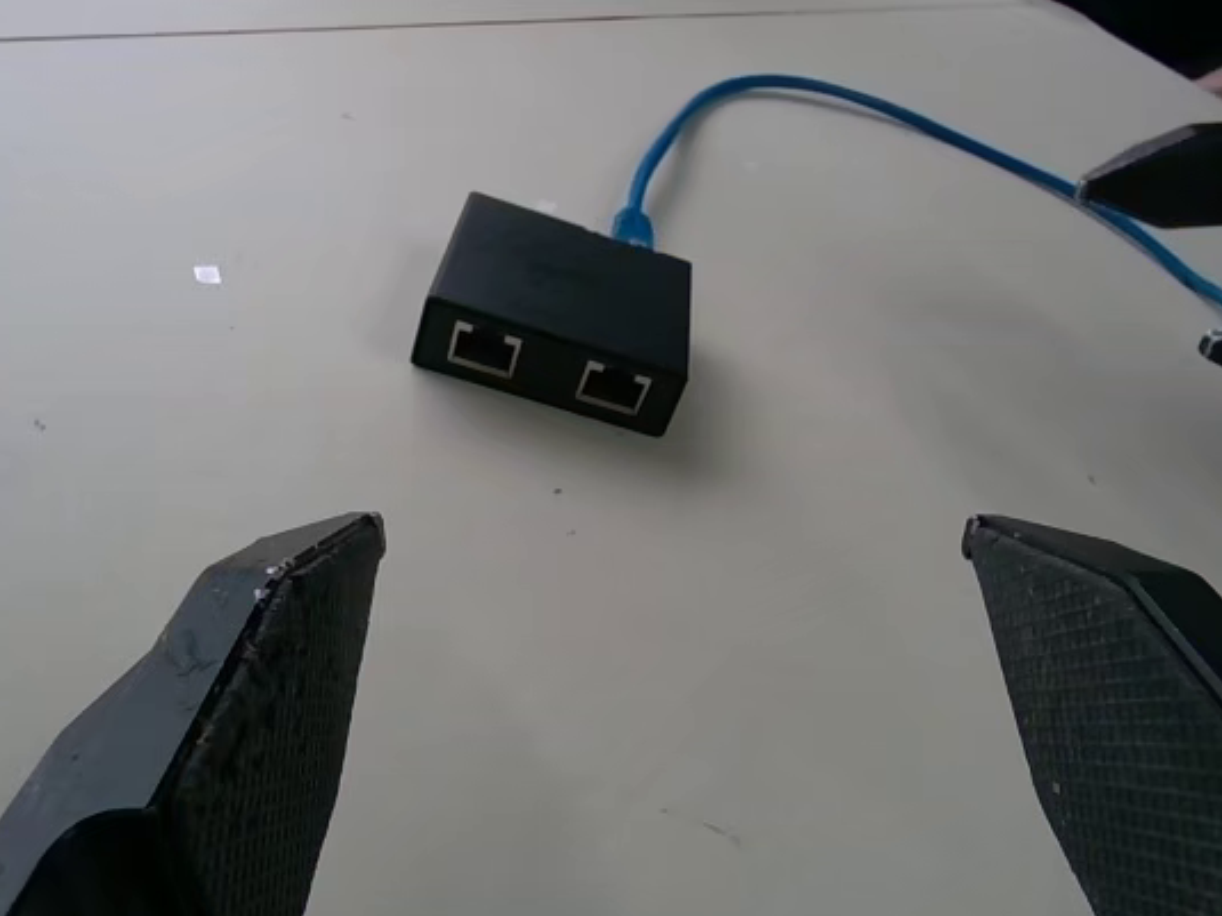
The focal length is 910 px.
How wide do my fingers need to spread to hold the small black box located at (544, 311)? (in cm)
About 6 cm.

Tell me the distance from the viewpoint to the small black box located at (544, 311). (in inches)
Its depth is about 7 in.

